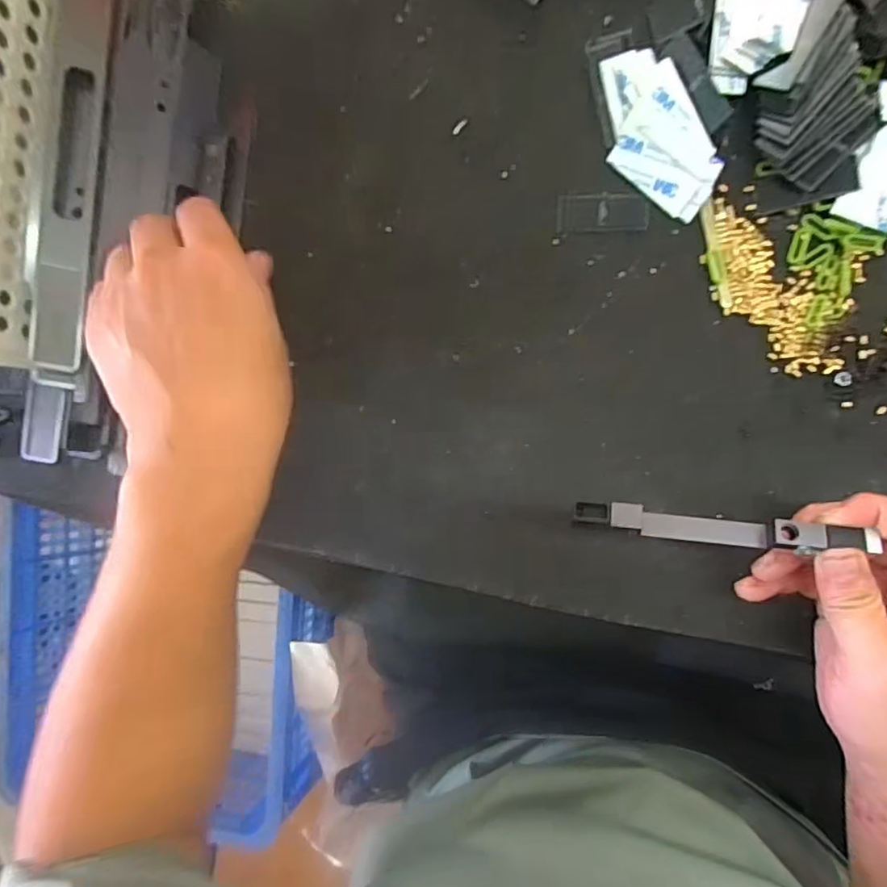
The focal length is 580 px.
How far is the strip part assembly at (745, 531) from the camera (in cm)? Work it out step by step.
Endpoints: (574, 516), (883, 547)
Physical size: about 14.7 cm
Apparent size = sqrt((883 - 574)^2 + (547 - 516)^2) = 311 px
Depth = focal length * physical size / apparent size = 580 * 14.7 / 311 = 27.4 cm
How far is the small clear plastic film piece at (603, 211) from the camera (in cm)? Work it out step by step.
Endpoints: (556, 215), (650, 211)
Physical size: about 5.2 cm
Apparent size = sqrt((650 - 556)^2 + (215 - 211)^2) = 94 px
Depth = focal length * physical size / apparent size = 580 * 5.2 / 94 = 32.1 cm
